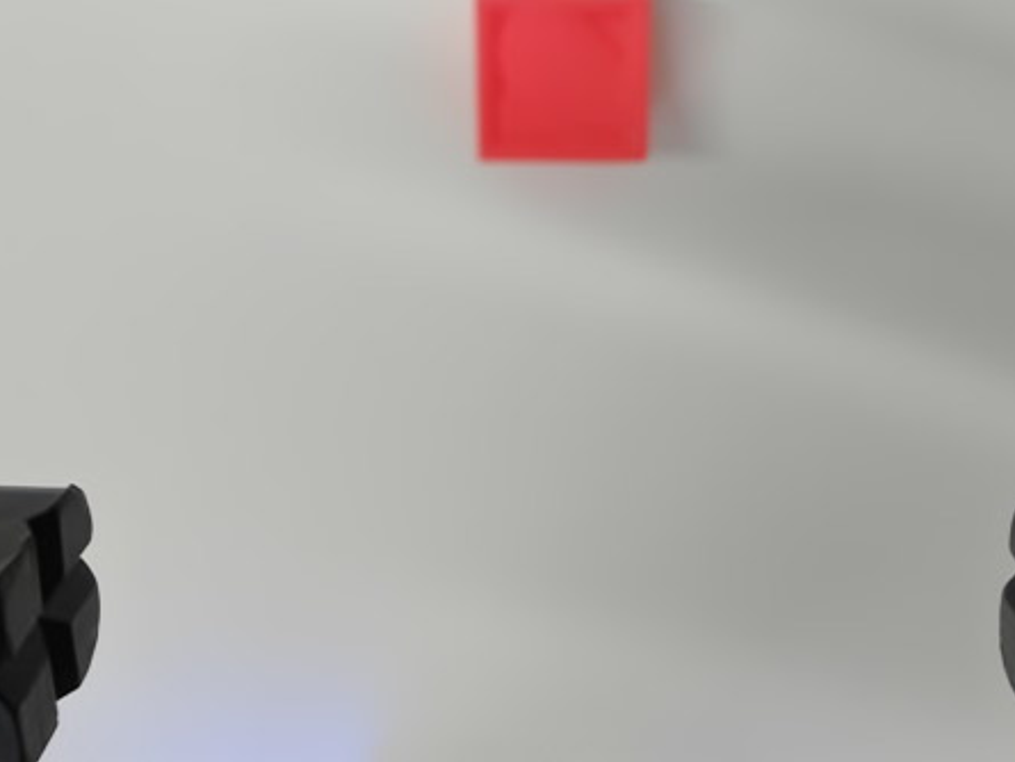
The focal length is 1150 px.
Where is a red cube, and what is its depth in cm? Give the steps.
Location: (564, 39)
Endpoints: (480, 68), (648, 68)
Apparent span = 648 - 480 = 168 px
Real span ≈ 5.2 cm
Distance from the camera = focal length · real span / apparent span = 1150 · 5.2 / 168 = 35.6 cm
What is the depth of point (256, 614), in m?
0.48
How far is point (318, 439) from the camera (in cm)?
45.3
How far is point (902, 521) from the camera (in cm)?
46.4
